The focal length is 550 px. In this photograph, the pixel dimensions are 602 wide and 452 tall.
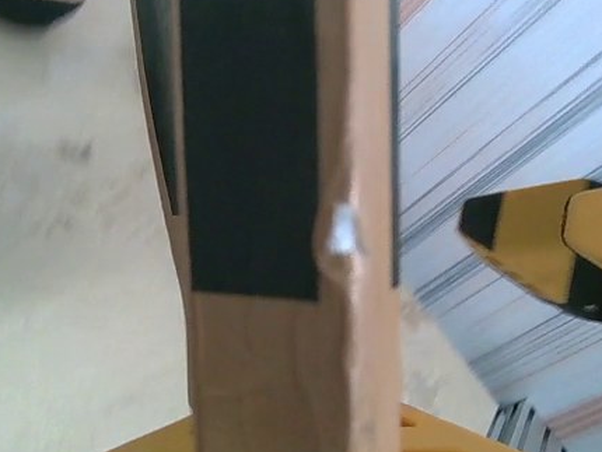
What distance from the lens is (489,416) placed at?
2.062 feet

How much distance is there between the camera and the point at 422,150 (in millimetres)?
699

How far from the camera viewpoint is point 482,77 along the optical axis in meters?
0.647

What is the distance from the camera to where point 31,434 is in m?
0.301

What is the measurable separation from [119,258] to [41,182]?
0.081 metres

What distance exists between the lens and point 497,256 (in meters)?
0.233

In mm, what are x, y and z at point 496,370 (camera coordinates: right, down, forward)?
(254, 187, 713)

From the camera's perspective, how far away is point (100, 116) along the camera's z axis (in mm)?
493

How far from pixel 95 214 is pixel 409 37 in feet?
1.471

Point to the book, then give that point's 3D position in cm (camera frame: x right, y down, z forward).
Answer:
[284, 170], at (-0.1, -0.5, 4.6)

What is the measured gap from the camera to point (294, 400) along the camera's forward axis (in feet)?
0.156

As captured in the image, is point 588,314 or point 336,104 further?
point 588,314

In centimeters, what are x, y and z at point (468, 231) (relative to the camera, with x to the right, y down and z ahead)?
(7.2, 0.2, 23.7)

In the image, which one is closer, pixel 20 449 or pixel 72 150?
pixel 20 449

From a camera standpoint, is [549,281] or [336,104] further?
[549,281]

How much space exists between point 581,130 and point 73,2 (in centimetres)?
53.6

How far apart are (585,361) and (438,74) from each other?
1.275 ft

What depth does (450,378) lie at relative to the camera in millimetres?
620
